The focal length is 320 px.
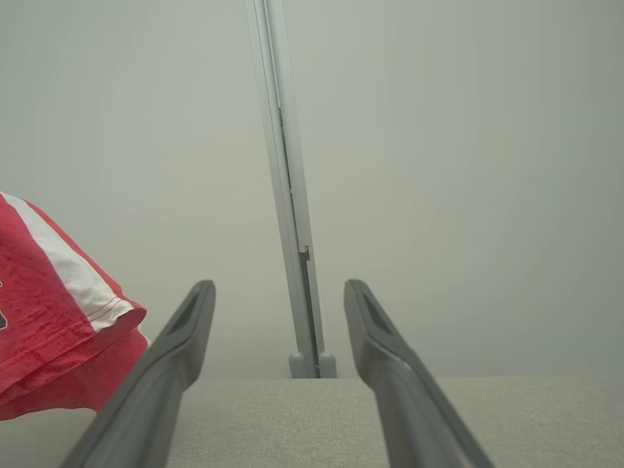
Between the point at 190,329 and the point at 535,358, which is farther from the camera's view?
the point at 535,358

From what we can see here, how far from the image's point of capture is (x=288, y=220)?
70.5cm

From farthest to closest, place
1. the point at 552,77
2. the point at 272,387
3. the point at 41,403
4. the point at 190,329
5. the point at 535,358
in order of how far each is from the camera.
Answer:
the point at 535,358
the point at 552,77
the point at 272,387
the point at 41,403
the point at 190,329

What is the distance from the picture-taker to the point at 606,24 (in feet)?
1.925

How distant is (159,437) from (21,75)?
3.327 feet

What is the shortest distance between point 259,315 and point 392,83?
1.829ft

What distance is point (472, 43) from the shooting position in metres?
0.615

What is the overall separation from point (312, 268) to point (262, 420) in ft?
1.282

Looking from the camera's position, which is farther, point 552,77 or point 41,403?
point 552,77

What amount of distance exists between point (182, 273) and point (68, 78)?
519mm

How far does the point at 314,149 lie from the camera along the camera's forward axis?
673mm

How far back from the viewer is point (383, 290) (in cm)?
70.1

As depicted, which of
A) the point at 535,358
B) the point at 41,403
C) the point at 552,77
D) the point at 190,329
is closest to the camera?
the point at 190,329

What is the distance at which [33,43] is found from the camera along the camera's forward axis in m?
0.685

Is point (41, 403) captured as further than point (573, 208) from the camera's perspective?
No

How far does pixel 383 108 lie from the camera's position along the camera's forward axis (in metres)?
0.648

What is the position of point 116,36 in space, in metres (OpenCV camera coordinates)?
(-0.421, -0.428, 0.671)

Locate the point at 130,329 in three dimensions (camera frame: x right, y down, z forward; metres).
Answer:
(-0.151, 0.079, 0.246)

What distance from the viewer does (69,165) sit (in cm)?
72.7

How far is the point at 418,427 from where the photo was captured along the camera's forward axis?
2.42 inches

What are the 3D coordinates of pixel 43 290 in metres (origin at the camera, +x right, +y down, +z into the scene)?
(-0.202, 0.042, 0.215)

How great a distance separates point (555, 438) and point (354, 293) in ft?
1.137

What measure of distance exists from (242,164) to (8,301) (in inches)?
20.95
